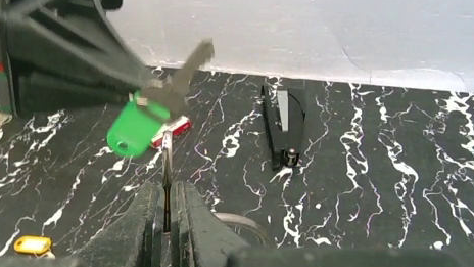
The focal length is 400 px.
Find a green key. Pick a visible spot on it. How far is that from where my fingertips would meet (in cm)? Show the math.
Where the fingertips would meet: pixel (156, 184), depth ≈ 14.9 cm
Green key: pixel (133, 130), depth ≈ 21.4 cm
Forward = object depth − fingertip depth = 21.4 − 14.9 = 6.5 cm
Right of the fingertips ≈ -1.6 cm
Down from the fingertips ≈ -2.1 cm
Straight-line distance = √(forward² + right² + down²) = √(6.5² + (-1.6)² + (-2.1)²) = 7.0 cm
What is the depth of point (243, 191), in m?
0.496
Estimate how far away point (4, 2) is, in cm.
20.1
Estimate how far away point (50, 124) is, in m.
0.666
